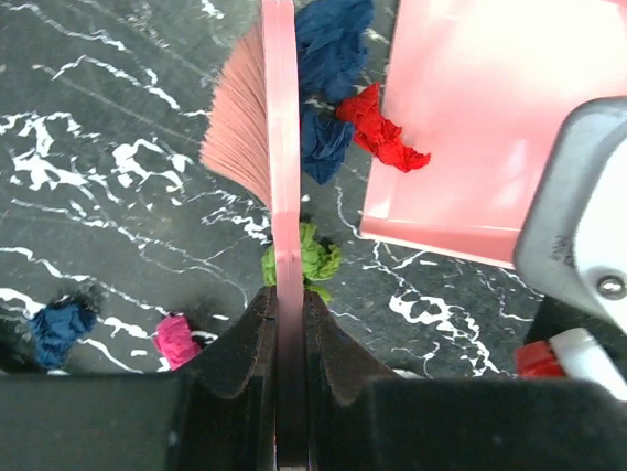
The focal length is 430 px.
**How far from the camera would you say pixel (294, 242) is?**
Estimated at 0.137 m.

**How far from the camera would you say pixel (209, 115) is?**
Estimated at 0.229 m.

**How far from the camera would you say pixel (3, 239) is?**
Estimated at 0.257 m.

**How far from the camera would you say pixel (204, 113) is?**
Estimated at 0.228 m.

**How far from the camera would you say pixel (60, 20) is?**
Estimated at 0.206 m.

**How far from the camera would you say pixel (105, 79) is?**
Estimated at 0.219 m.

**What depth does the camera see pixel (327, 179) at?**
Approximately 0.239 m.

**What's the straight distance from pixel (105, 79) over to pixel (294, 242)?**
Estimated: 0.154 m.

